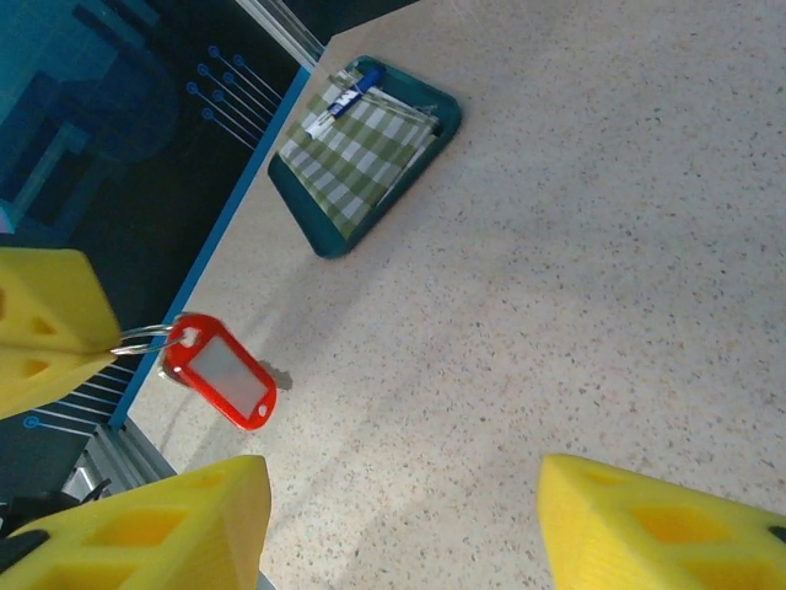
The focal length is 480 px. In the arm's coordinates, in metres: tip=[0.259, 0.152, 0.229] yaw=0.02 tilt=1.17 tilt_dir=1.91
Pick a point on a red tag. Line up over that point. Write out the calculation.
Red tag: at (214, 363)
Going straight down, the gripper lands at: (665, 567)
Error right in the picture ≈ -0.074 m
Error up in the picture ≈ 0.047 m
Picture right, in the arm's axes = (cos(yaw), sin(yaw)) = (cos(0.02), sin(0.02)) = (1.000, 0.020)
Picture up, in the arm's axes = (-sin(yaw), cos(yaw)) = (-0.020, 1.000)
Move = error right × picture right + error up × picture up = -0.074 × (1.000, 0.020) + 0.047 × (-0.020, 1.000) = (-0.075, 0.046) m
Target = tip + move = (0.259, 0.152) + (-0.075, 0.046) = (0.184, 0.198) m
Distance to move = √((-0.075)² + 0.046²) = 0.088 m
Already lined up (within 0.02 m)? 0.088 ≥ 0.02, so no
